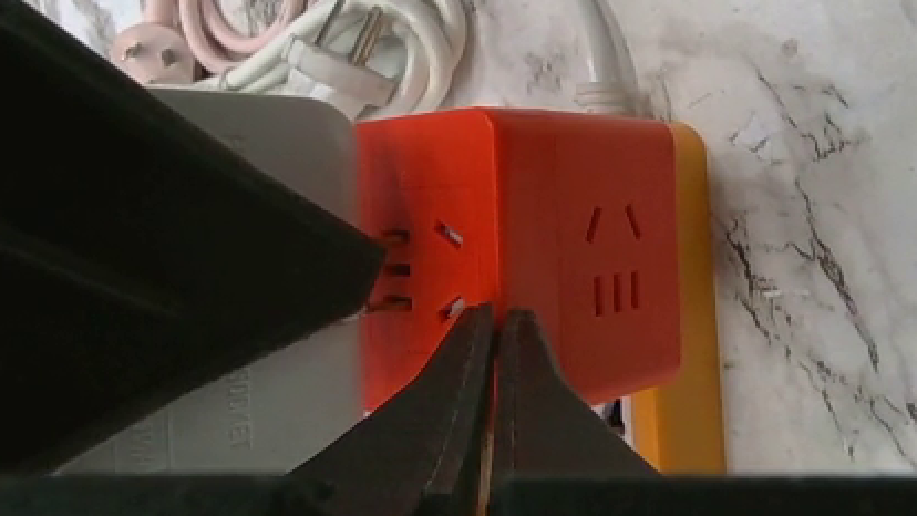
How far away from the fingertips is the red cube socket at x=506, y=209, in meters?

approximately 0.021 m

